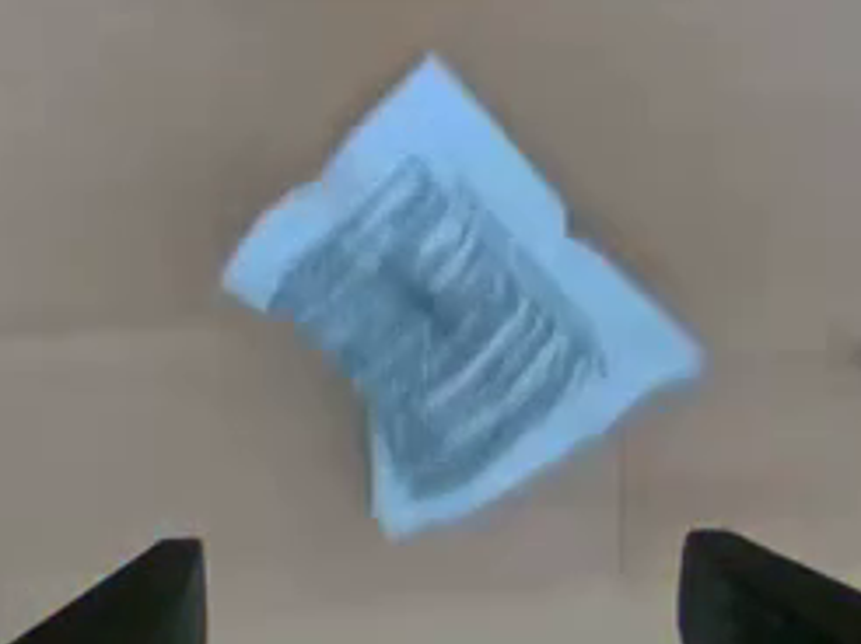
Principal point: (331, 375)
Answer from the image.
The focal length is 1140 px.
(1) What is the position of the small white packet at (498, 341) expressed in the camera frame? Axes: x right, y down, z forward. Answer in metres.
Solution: (0.022, -0.005, 0.148)
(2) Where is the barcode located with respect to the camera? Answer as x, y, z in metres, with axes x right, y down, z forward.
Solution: (0.011, -0.010, 0.145)
